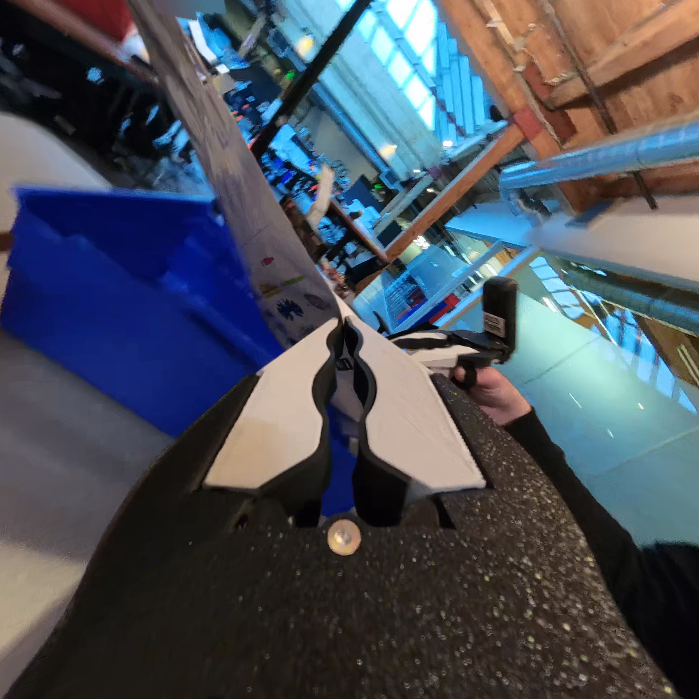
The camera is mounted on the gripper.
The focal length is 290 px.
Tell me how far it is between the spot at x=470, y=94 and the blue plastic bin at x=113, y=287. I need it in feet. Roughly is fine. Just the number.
18

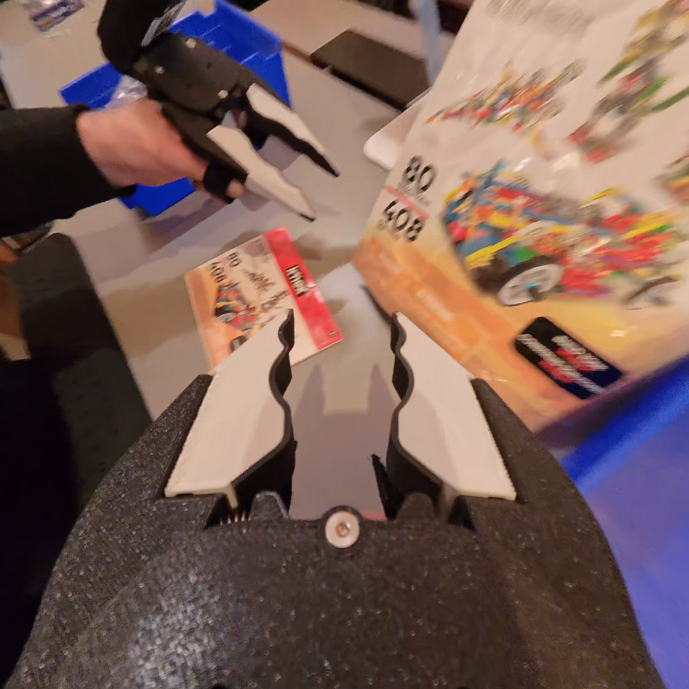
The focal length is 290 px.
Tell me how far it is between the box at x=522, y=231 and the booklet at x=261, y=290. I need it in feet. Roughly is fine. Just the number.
1

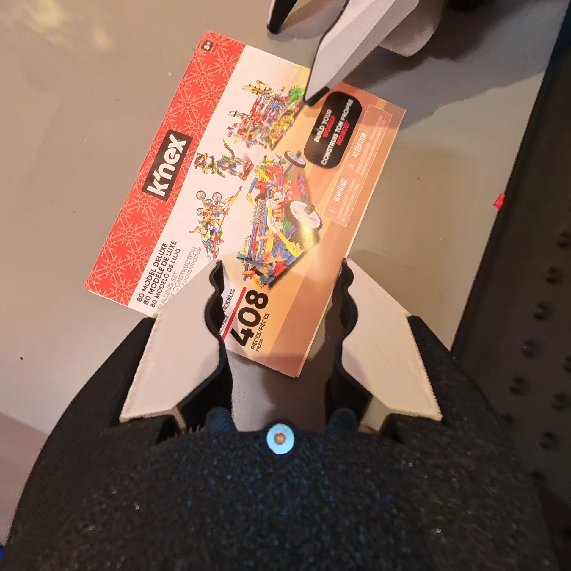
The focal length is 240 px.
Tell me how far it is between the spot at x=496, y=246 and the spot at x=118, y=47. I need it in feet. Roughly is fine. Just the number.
1

